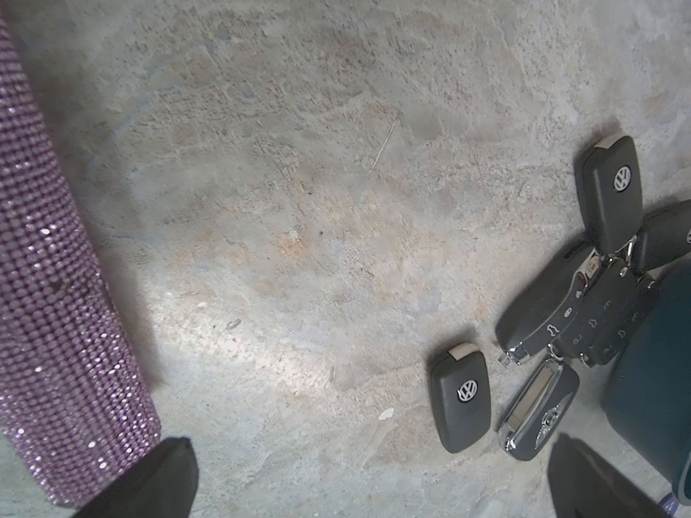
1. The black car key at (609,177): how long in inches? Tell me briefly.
A ruler laid along the black car key at (609,177) would read about 2.5 in.
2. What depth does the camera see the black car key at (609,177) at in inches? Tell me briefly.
Measured from the camera, the black car key at (609,177) is 7.9 in away.
